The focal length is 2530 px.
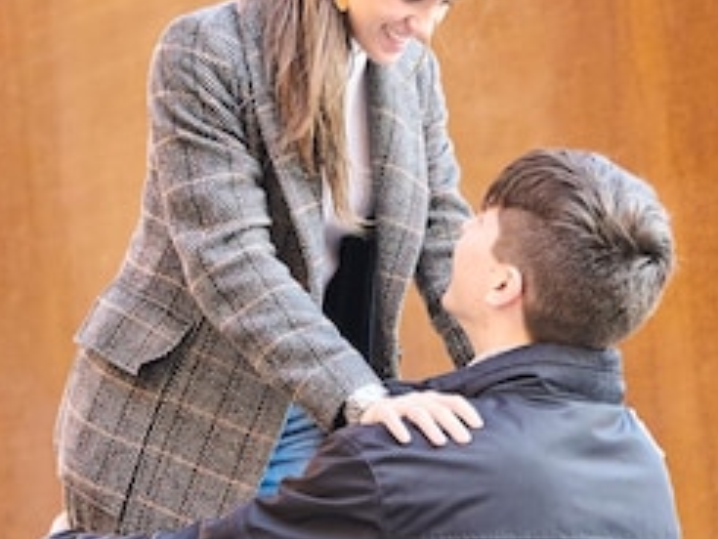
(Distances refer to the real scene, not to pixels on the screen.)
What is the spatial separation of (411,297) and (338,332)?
78.0 inches

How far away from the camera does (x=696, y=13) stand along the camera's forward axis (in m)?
4.56

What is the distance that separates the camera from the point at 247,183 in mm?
3119

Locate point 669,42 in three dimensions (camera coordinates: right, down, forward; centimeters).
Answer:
(57, -41, 459)

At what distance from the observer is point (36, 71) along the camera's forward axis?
19.2ft

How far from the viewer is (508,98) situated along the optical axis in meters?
4.87

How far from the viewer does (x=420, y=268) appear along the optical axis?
3459 millimetres

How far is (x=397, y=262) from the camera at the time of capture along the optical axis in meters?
3.28

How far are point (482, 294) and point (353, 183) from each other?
0.60 m

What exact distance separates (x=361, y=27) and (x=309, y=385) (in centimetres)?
47

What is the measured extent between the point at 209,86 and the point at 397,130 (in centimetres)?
28

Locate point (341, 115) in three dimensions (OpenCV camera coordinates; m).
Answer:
(-0.02, -0.19, 3.17)

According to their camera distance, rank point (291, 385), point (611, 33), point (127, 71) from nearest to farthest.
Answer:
point (291, 385)
point (611, 33)
point (127, 71)

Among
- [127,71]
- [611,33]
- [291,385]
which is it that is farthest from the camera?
[127,71]

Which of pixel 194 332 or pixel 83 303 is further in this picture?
pixel 83 303

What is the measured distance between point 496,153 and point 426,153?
151cm

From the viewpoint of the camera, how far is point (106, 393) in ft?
10.4

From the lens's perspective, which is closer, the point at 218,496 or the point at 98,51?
the point at 218,496

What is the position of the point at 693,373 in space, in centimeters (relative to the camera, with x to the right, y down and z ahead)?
(60, 19, 452)

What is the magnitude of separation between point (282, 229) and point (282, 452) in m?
0.28

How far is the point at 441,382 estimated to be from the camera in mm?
2677

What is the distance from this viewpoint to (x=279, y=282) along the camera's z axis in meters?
3.03

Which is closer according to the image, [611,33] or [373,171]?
[373,171]
